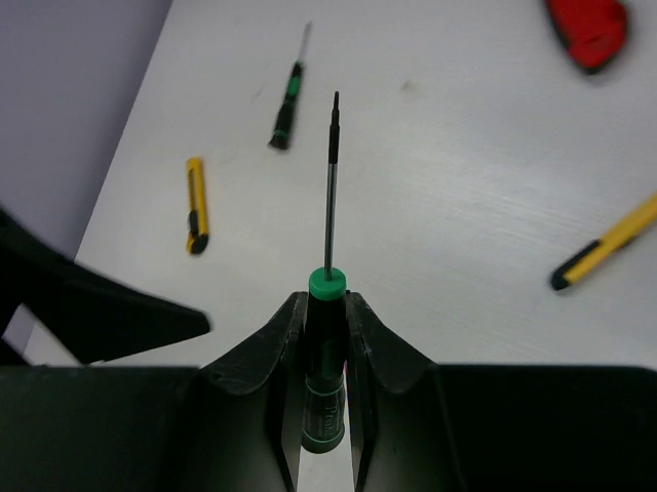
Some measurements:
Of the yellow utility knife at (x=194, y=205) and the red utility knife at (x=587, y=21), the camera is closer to the red utility knife.
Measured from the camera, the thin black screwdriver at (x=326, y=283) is 4.9 inches away.
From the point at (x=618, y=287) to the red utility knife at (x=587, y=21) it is 6.9 inches.
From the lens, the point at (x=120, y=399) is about 1.3 inches away.
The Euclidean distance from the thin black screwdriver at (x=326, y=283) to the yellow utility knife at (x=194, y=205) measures 15.6 inches.
